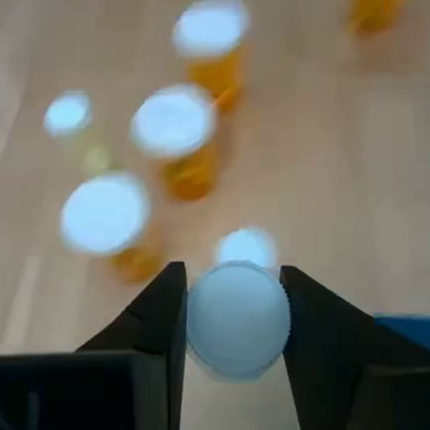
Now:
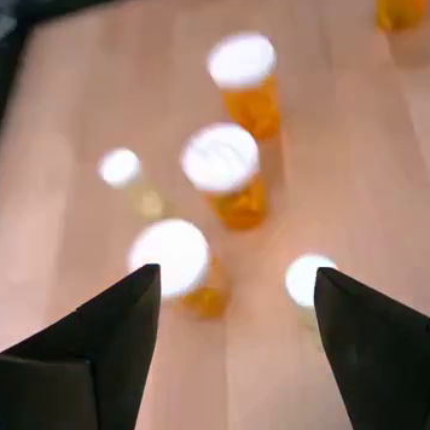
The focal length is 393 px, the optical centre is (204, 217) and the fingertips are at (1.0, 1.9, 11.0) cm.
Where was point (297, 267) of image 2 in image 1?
[231, 241]
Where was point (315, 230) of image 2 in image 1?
[254, 208]
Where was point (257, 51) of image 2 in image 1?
[227, 24]
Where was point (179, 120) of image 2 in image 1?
[140, 76]
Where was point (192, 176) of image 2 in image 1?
[144, 138]
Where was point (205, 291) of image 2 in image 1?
[135, 254]
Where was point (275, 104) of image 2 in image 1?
[237, 80]
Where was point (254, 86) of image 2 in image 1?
[217, 58]
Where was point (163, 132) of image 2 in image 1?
[122, 85]
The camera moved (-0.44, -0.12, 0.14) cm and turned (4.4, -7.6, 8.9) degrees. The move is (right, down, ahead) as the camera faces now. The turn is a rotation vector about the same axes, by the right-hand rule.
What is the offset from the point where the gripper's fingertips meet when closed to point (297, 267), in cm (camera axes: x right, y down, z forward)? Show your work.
Same point in image 1: (231, 241)
Lens distortion: small
Without the rotation = (231, 241) rotated by (-4.4, 7.6, -8.9) degrees = (290, 263)
Shift in x = 290 - 297 = -7 px, too small to triangulate
Estimated depth: about 18.5 cm
Right of the camera = (x - centre x) * depth / focal length = (297 - 204) * 18.5 / 393 = 4.4 cm
Down from the camera = (y - centre y) * depth / focal length = (267 - 217) * 18.5 / 393 = 2.4 cm
Offset = (right, down, depth) - fingertips = (4.4, 2.4, 18.5) - (1.0, 1.9, 11.0) = (3.4, 0.5, 7.5) cm
Between the fingers? no
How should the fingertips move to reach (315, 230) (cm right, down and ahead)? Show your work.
Same point in image 1: (254, 208)
Lens distortion: small
Without the rotation = (254, 208) rotated by (-4.4, 7.6, -8.9) degrees = (308, 226)
Shift in x = 308 - 315 = -7 px, too small to triangulate
Estimated depth: about 26.1 cm
Right of the camera = (x - centre x) * depth / focal length = (315 - 204) * 26.1 / 393 = 7.4 cm
Down from the camera = (y - centre y) * depth / focal length = (230 - 217) * 26.1 / 393 = 0.9 cm
Offset = (right, down, depth) - fingertips = (7.4, 0.9, 26.1) - (1.0, 1.9, 11.0) = (6.4, -1.0, 15.1) cm
Between the fingers? no
